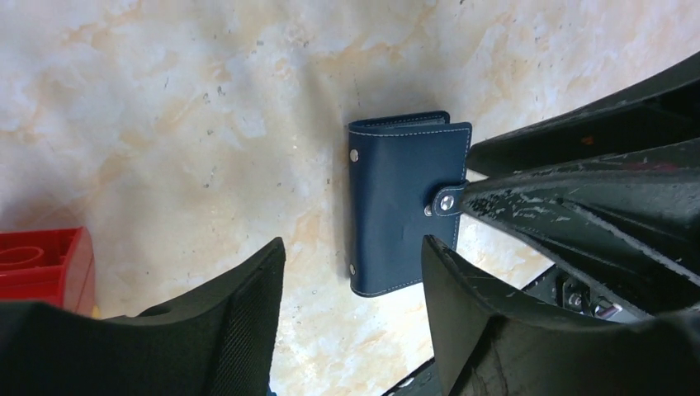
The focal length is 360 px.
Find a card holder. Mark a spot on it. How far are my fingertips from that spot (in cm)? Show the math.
Where the fingertips would meet: pixel (355, 244), depth ~ 14.9 cm
Card holder: pixel (409, 148), depth ~ 19.6 cm
Forward = object depth - fingertip depth = 19.6 - 14.9 = 4.7 cm
Right of the fingertips ~ 3.0 cm
Down from the fingertips ~ -4.7 cm
Total distance = sqrt(forward**2 + right**2 + down**2) = sqrt(4.7**2 + 3.0**2 + (-4.7)**2) = 7.3 cm
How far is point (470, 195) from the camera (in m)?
0.136
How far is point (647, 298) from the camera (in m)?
0.126
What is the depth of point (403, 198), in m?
0.207
